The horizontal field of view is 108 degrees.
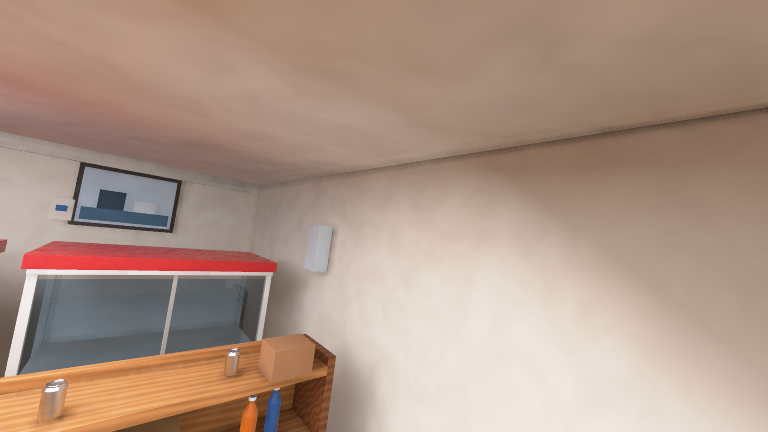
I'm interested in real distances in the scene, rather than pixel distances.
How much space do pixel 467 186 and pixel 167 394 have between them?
5.583 ft

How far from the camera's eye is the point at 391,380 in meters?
1.800

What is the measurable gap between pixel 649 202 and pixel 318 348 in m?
1.744

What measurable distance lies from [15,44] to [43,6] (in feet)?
1.469

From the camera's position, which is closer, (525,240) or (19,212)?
(525,240)

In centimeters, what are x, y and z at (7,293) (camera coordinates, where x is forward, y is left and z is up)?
(271.2, 360.6, -74.2)

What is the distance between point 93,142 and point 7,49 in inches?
78.25

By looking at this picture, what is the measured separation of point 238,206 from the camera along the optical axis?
4.039 metres

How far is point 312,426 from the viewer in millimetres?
1633

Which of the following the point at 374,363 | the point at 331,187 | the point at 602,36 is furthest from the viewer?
the point at 331,187

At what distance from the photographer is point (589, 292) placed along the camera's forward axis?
1113mm

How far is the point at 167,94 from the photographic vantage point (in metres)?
1.325

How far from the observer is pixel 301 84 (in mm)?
1074

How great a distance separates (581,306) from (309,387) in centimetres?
152.8

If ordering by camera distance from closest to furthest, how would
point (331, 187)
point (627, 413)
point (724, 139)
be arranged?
point (724, 139), point (627, 413), point (331, 187)

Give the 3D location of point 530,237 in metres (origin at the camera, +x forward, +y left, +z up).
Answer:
(1.304, -0.675, -0.099)

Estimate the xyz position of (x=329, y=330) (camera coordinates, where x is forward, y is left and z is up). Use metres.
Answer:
(2.383, 0.459, -0.964)

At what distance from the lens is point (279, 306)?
3.165m

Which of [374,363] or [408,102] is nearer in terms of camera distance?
[408,102]

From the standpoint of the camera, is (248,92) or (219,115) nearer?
(248,92)

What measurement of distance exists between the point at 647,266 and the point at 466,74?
36.34 inches

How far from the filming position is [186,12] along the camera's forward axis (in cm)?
76.5

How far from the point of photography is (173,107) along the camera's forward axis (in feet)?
4.862
